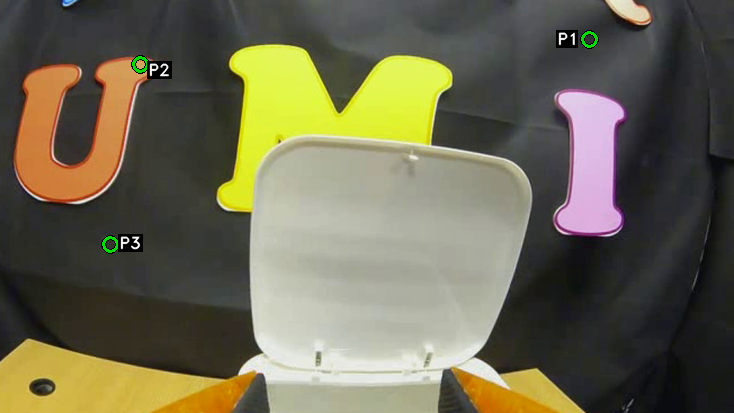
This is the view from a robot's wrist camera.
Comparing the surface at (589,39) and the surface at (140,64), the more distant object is the surface at (589,39).
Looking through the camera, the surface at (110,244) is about 479 millimetres away.
